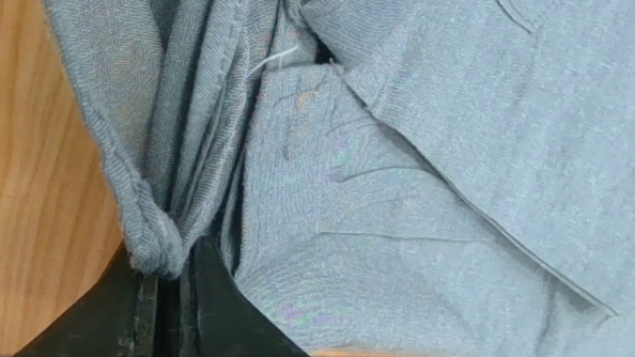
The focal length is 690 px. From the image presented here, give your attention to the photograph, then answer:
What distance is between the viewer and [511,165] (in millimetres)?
280

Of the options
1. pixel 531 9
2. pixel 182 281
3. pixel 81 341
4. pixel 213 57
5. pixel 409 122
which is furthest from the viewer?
pixel 531 9

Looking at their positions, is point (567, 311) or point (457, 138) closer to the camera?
point (457, 138)

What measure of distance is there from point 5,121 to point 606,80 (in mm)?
239

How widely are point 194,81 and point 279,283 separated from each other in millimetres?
91

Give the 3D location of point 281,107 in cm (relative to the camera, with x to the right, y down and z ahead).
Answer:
(-1.1, -2.1, 20.7)

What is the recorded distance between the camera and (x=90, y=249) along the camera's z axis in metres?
0.189

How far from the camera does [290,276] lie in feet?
0.742

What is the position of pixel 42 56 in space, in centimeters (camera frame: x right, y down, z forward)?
(-7.1, -3.2, 17.0)

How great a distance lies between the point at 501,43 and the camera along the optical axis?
0.266 meters

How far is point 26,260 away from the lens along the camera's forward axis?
0.583 feet

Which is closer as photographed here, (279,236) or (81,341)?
(81,341)

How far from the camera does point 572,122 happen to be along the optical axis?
297 millimetres

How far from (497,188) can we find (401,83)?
6.6 centimetres

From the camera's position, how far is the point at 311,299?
233 mm

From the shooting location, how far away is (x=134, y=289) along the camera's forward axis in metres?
0.105

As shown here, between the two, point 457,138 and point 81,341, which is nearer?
point 81,341

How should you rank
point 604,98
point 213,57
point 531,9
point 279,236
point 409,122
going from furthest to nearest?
point 604,98, point 531,9, point 409,122, point 279,236, point 213,57

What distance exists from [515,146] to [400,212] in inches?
2.25

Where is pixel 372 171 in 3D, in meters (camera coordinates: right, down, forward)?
(0.017, -0.002, 0.240)

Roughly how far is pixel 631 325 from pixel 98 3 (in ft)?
1.024

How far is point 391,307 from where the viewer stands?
0.846 ft

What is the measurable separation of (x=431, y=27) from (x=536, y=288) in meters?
0.129
